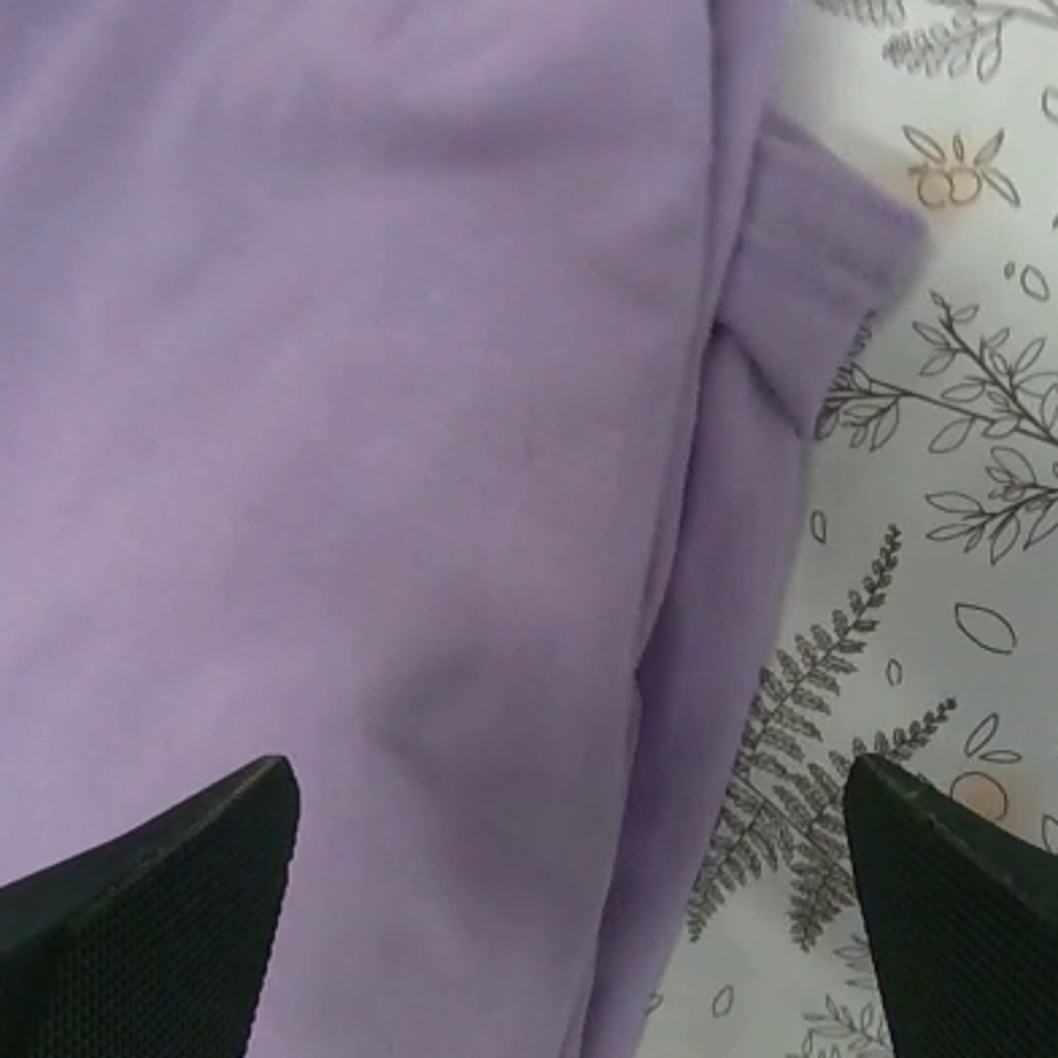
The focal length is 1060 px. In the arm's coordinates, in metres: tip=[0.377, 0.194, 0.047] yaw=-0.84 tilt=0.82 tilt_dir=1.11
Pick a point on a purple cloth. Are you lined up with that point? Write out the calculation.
Purple cloth: at (233, 373)
Spot straight below the gripper: (614, 752)
Offset right in the image ≈ -0.071 m
Offset up in the image ≈ 0.061 m
Image right, in the arm's axes = (cos(yaw), sin(yaw)) = (cos(-0.84), sin(-0.84)) = (0.667, -0.745)
Image up, in the arm's axes = (-sin(yaw), cos(yaw)) = (0.745, 0.667)
Move = offset right × image right + offset up × image up = -0.071 × (0.667, -0.745) + 0.061 × (0.745, 0.667) = (-0.002, 0.094) m
Goal = tip + move = (0.377, 0.194) + (-0.002, 0.094) = (0.375, 0.288) m
Length of the move = √((-0.002)² + 0.094²) = 0.094 m
Lined up (within 0.02 m)? 0.094 ≥ 0.02, so no
